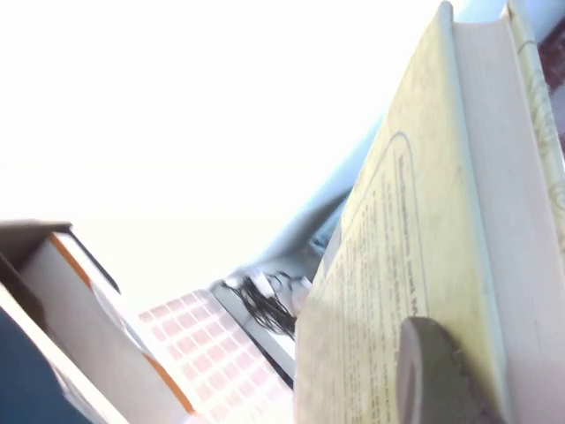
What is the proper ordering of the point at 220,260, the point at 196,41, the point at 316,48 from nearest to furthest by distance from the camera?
1. the point at 196,41
2. the point at 316,48
3. the point at 220,260

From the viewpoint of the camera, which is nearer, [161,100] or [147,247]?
[161,100]

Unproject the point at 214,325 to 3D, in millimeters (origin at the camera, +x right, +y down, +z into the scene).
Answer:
(-103, 169, 846)

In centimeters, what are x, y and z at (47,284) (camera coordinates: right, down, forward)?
(-18.2, 5.2, 42.3)

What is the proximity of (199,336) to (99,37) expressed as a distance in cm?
54.4

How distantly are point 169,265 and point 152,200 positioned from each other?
0.174m

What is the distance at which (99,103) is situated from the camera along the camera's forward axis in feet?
1.249

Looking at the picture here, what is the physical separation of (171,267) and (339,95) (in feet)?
1.004

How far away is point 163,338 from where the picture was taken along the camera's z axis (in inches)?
29.30

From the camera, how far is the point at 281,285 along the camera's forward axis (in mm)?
1051

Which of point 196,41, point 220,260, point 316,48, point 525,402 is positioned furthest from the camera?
point 220,260

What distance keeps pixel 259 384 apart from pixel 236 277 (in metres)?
0.216

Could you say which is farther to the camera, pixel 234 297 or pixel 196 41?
pixel 234 297

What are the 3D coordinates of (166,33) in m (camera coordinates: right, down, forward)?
(-0.078, -0.130, 0.374)

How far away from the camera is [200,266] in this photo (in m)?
0.771

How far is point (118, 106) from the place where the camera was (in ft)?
1.299

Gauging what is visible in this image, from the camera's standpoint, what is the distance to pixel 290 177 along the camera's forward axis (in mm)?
751

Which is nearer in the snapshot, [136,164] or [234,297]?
[136,164]

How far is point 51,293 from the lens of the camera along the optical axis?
1.385ft

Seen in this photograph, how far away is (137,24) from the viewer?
35.1cm

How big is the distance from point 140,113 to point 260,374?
1.717 ft

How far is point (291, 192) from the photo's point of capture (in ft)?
2.638

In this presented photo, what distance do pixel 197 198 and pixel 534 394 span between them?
0.531m
